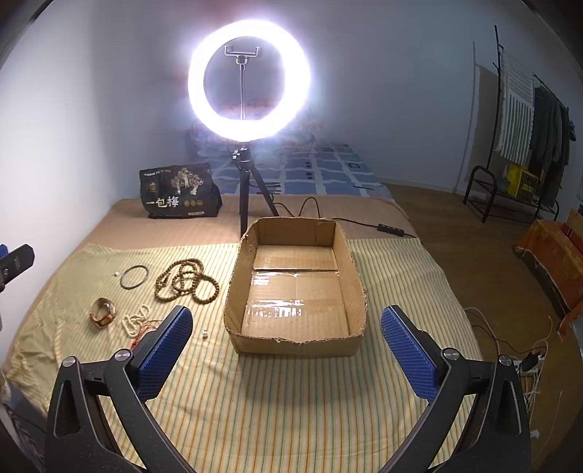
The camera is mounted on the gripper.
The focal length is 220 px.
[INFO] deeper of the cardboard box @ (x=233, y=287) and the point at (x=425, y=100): point at (x=425, y=100)
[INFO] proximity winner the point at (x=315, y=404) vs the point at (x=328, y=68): point at (x=315, y=404)
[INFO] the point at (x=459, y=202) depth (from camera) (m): 1.53
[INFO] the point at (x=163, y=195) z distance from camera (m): 0.55
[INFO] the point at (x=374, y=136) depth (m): 1.54
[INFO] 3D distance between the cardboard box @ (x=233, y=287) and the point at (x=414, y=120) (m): 1.86
